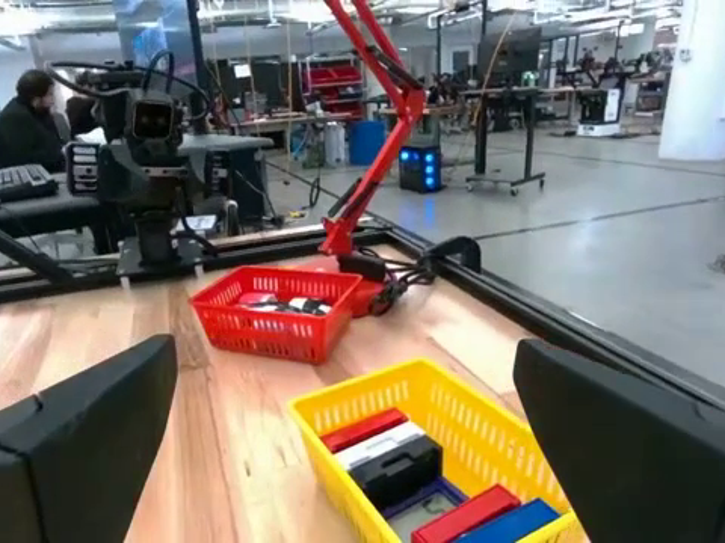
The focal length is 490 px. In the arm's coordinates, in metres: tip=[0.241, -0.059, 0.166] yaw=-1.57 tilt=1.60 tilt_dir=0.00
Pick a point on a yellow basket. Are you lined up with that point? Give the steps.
Yellow basket: at (485, 438)
Going straight down, the gripper lands: below the image
Offset right in the image ≈ 0.093 m
Offset up in the image ≈ 0.158 m
Image right, in the arm's axes = (cos(yaw), sin(yaw)) = (cos(-1.57), sin(-1.57)) = (0.001, -1.000)
Image up, in the arm's axes = (-sin(yaw), cos(yaw)) = (1.000, 0.001)
Move = offset right × image right + offset up × image up = 0.093 × (0.001, -1.000) + 0.158 × (1.000, 0.001) = (0.158, -0.093) m
Goal = tip + move = (0.241, -0.059) + (0.158, -0.093) = (0.399, -0.152) m
Distance to move = √(0.158² + (-0.093)²) = 0.183 m
Lined up (within 0.02 m)? 0.183 ≥ 0.02, so no
